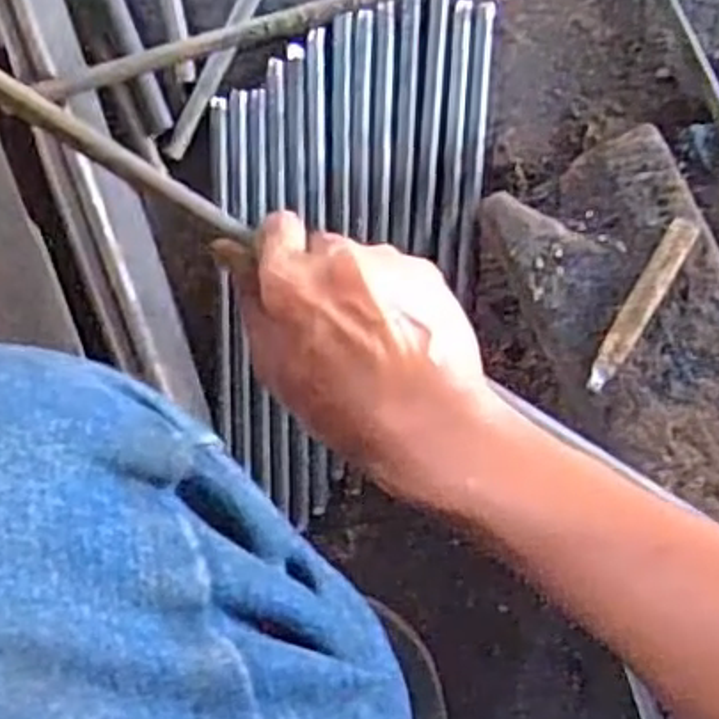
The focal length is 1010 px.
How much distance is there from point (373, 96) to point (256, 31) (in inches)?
3.57

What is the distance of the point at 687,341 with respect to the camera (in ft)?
1.97

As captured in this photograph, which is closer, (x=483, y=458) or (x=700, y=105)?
(x=483, y=458)

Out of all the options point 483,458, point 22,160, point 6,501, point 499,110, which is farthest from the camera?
point 499,110

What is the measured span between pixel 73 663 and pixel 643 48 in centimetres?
61.7

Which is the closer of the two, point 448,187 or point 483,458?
point 483,458

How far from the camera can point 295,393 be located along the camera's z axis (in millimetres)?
407

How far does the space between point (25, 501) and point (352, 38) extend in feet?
1.78

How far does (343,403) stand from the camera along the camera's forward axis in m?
0.40

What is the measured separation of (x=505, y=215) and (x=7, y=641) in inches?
19.49

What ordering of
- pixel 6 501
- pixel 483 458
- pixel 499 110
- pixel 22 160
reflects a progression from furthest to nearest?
pixel 499 110, pixel 22 160, pixel 483 458, pixel 6 501

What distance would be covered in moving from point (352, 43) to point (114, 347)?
24.4 centimetres

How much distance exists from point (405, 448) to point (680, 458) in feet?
0.91

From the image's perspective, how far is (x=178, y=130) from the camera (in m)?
0.65

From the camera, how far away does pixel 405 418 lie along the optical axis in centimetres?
39.2

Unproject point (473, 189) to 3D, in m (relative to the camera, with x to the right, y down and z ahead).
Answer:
(0.075, -0.111, 0.651)

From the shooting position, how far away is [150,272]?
2.061 ft

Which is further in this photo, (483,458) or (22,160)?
(22,160)

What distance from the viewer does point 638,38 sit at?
665 millimetres

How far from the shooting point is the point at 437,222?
25.69 inches

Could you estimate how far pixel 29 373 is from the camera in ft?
0.61

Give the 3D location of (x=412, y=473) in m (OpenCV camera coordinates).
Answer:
(0.021, 0.044, 0.388)

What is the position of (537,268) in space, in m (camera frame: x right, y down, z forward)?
(0.109, -0.055, 0.606)
